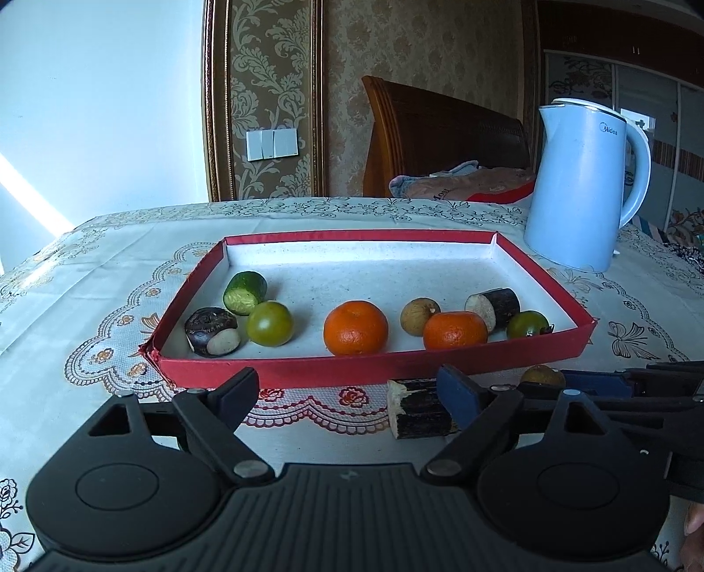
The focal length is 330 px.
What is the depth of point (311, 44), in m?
0.846
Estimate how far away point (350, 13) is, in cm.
92.1
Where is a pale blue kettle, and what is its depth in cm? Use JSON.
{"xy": [577, 213], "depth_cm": 35.4}
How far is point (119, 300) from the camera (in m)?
0.288
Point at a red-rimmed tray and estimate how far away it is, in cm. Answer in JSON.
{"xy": [313, 271], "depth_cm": 34.0}
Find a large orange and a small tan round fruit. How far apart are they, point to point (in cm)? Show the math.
Large orange: pixel (355, 328), depth ≈ 20.9 cm
Small tan round fruit: pixel (419, 310), depth ≈ 23.5 cm
Gap in the image plane ≈ 4.7 cm
Depth gap = 23.5 − 20.9 = 2.6 cm
Straight-line distance = √(gap in the image plane² + depth gap²) = √(4.7² + 2.6²) = 5.4 cm
